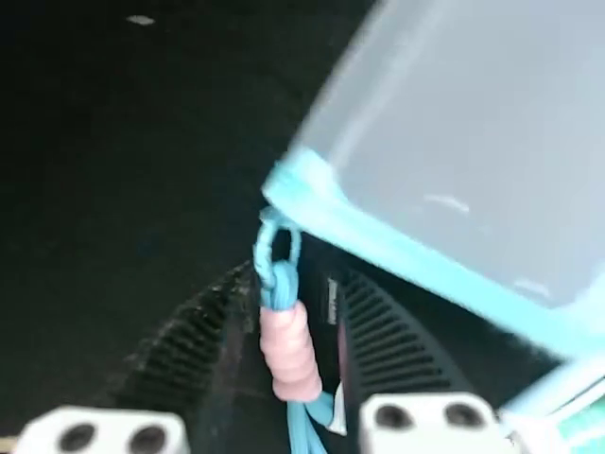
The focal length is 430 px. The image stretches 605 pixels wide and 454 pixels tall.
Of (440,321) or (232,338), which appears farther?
(440,321)

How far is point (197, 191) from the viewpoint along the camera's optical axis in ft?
0.422

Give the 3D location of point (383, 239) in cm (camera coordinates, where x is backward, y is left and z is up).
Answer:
(-11.4, -2.3, -0.5)

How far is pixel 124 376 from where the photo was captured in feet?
0.282

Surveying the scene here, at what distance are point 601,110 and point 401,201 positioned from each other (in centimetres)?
6.9

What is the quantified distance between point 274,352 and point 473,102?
3.74 inches

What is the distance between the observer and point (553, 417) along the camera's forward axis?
0.145 m

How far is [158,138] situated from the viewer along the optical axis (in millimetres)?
124

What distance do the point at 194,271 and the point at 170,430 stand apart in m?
0.066

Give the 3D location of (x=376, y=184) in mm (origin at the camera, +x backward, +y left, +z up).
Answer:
(-133, -25, 11)

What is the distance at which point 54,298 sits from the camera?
13.3 cm

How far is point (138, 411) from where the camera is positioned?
0.078 m

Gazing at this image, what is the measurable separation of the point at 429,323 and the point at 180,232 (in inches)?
3.44

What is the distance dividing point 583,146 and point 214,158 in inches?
4.57

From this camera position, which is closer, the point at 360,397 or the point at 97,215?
the point at 360,397

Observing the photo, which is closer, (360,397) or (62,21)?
(360,397)

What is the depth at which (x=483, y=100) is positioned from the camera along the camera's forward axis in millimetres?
130

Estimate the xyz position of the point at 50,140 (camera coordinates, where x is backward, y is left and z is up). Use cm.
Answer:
(-12.2, 7.0, 2.3)

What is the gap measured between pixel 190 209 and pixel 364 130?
0.057 meters

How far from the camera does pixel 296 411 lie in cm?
14.4

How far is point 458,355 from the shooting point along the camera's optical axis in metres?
0.149
